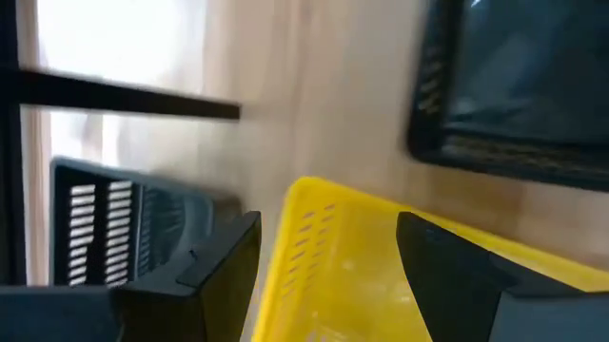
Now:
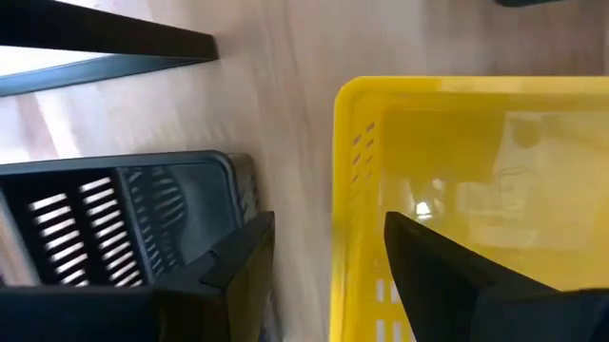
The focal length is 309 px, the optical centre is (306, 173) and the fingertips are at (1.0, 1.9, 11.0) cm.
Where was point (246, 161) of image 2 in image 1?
[233, 203]
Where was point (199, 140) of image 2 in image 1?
[206, 174]
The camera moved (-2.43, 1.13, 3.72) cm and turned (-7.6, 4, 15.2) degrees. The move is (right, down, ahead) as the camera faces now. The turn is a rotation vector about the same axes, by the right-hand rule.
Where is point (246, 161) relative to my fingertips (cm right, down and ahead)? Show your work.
Match in image 1: (233, 203)
Lens distortion: small
Without the rotation = (233, 203) rotated by (7.6, -4, -15.2) degrees = (216, 184)
Parallax in x = 216 - 246 = -30 px
Pixels from centre = 216 - 306 = -90 px
Depth = (focal length · move right - pixels from centre · move ahead) / parallax = (309 · (-2.43) - (-90) · 3.72) / (-30) = (-750.87 - (-334.8)) / (-30) = -416.07 / (-30) = 13.9 cm
Right of the camera = (x - centre x) · depth / focal length = (246 - 306) · 13.9 / 309 = -2.7 cm
Down from the camera = (y - centre y) · depth / focal length = (161 - 173) · 13.9 / 309 = -0.5 cm
From the fingertips = (right, down, depth) - fingertips = (-2.7, -0.5, 13.9) - (1.0, 1.9, 11.0) = (-3.7, -2.4, 2.9) cm
Between the fingers? no
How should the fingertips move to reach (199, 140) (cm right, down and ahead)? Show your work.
Match in image 1: (206, 174)
Lens distortion: small
Without the rotation = (206, 174) rotated by (7.6, -4, -15.2) degrees = (180, 163)
Parallax in y = 163 - 140 = 23 px
Pixels from centre = 163 - 173 = -10 px
Depth = (focal length · move down - pixels from centre · move ahead) / parallax = (309 · 1.13 - (-10) · 3.72) / 23 = (349.17 - (-37.2)) / 23 = 386.37 / 23 = 16.8 cm
Right of the camera = (x - centre x) · depth / focal length = (199 - 306) · 16.8 / 309 = -5.8 cm
Down from the camera = (y - centre y) · depth / focal length = (140 - 173) · 16.8 / 309 = -1.8 cm
From the fingertips = (right, down, depth) - fingertips = (-5.8, -1.8, 16.8) - (1.0, 1.9, 11.0) = (-6.8, -3.7, 5.8) cm
Between the fingers? no
